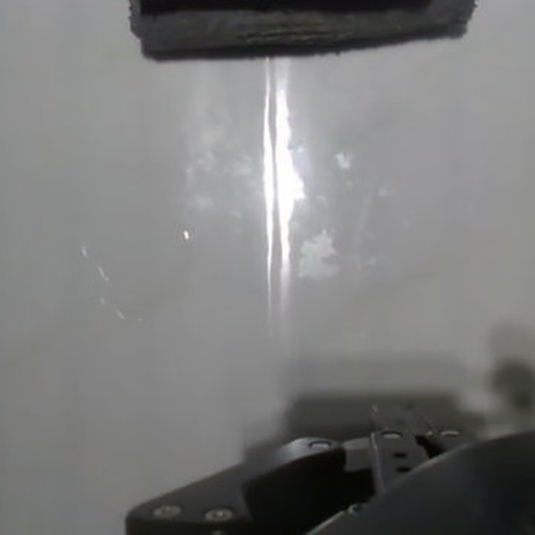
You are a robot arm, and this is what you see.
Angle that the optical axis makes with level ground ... 88 degrees
